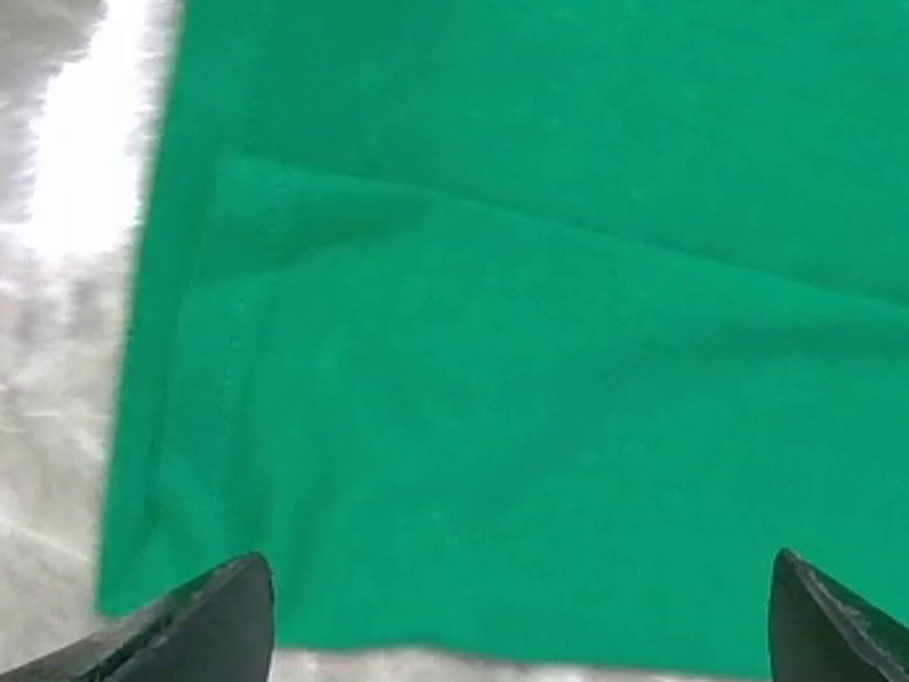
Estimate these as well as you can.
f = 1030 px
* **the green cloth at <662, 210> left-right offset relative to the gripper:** right: 1.3 in
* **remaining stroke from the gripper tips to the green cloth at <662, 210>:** 5.1 in
